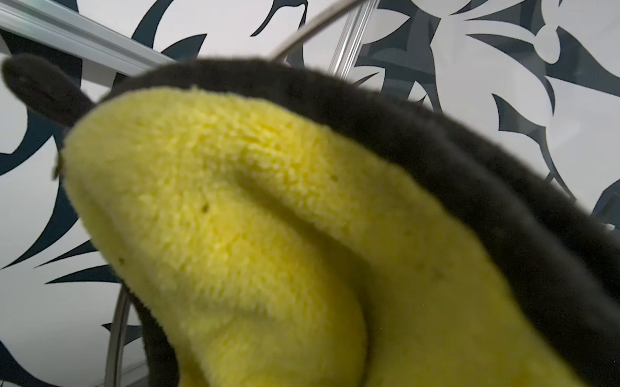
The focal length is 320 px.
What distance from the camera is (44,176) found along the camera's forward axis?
0.31 meters

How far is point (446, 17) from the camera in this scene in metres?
0.60

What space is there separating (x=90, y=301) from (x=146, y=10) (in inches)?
12.96

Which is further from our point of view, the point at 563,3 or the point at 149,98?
the point at 563,3

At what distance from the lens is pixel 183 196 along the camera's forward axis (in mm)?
56

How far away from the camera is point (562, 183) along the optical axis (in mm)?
507

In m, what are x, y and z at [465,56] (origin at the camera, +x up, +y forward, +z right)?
(0.219, 0.583, 0.267)

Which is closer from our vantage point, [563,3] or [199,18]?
[199,18]

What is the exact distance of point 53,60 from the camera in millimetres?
280

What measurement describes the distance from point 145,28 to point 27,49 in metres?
0.11

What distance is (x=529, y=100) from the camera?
53.6cm

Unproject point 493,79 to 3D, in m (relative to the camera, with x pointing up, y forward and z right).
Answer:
(0.177, 0.562, 0.304)

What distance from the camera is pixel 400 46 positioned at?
632mm

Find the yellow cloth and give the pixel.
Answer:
[276, 256]

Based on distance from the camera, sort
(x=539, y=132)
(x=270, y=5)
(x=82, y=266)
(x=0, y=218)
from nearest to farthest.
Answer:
(x=0, y=218) → (x=82, y=266) → (x=270, y=5) → (x=539, y=132)

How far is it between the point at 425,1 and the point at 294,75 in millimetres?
677

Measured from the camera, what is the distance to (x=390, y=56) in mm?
639

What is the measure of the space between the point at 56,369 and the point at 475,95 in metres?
0.72
